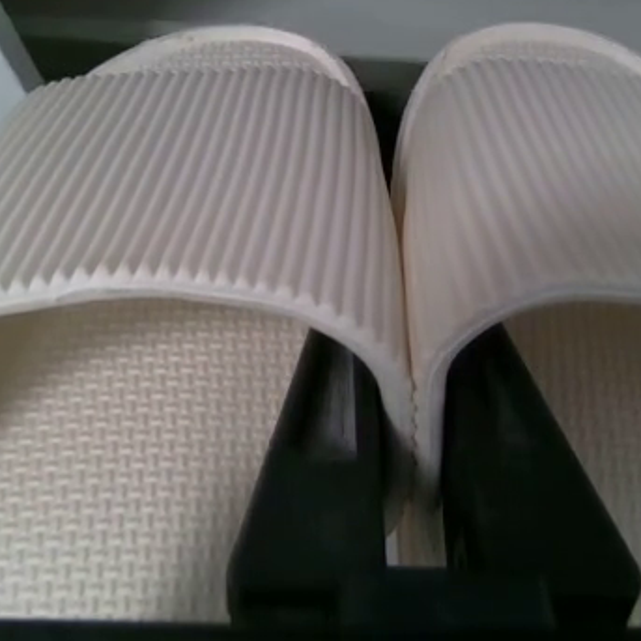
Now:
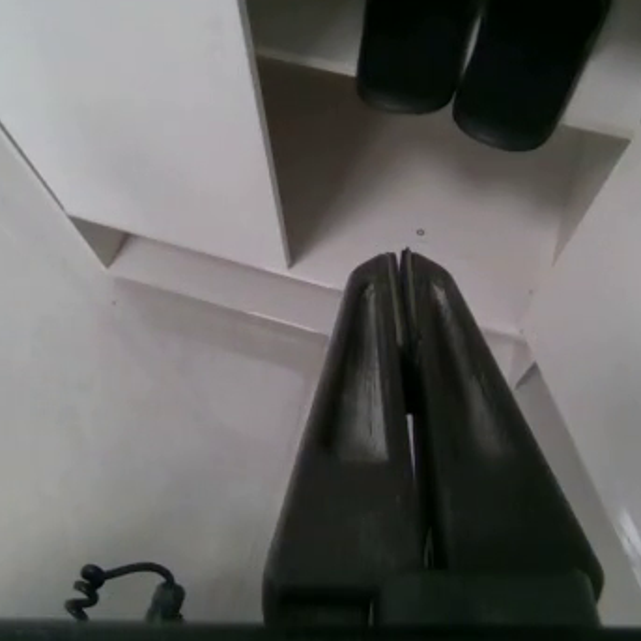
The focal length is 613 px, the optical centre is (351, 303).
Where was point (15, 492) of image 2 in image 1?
out of view
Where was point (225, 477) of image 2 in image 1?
out of view
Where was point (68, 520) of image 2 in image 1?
out of view
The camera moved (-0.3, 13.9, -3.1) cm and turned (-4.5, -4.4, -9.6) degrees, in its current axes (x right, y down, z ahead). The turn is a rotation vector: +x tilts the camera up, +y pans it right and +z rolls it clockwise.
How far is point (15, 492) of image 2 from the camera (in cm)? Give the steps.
In image 1: out of view, so can't triangulate
Depth ≈ 76.5 cm
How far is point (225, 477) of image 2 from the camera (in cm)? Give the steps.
In image 1: out of view, so can't triangulate
Depth ≈ 76.3 cm
